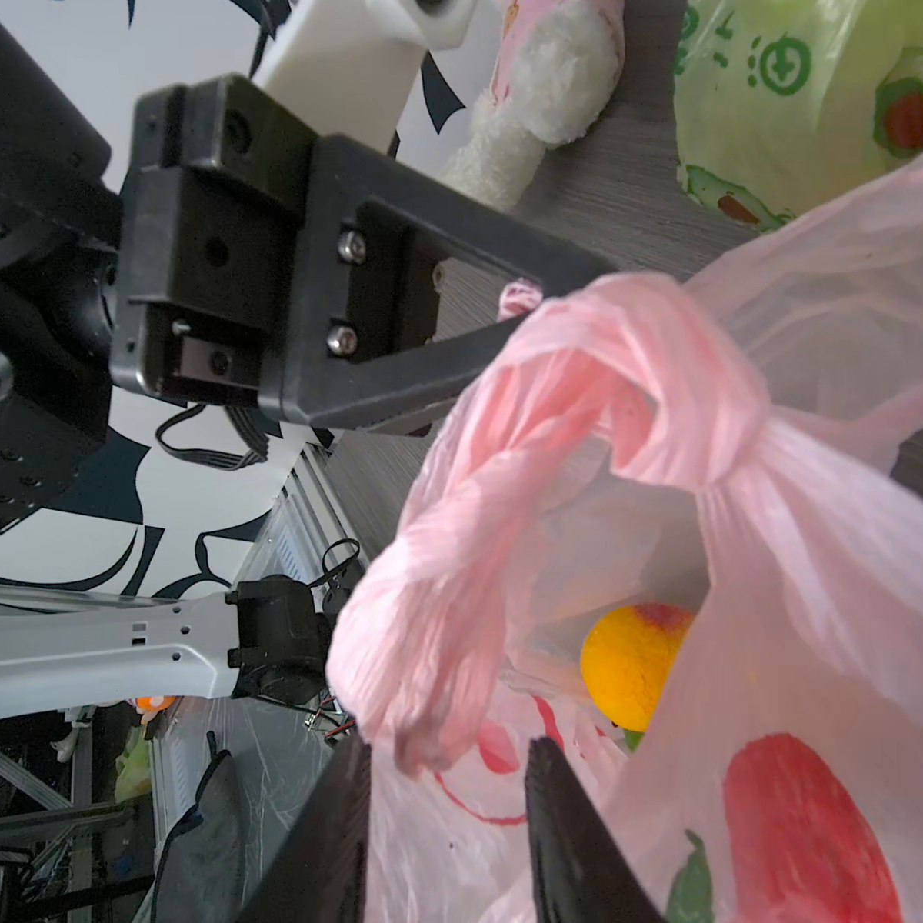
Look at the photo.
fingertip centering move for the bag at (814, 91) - 11 cm right, 11 cm up
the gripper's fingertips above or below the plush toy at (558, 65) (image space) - below
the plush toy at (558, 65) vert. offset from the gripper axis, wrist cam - 15 cm up
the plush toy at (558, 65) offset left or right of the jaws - 6 cm right
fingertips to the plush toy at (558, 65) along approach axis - 34 cm
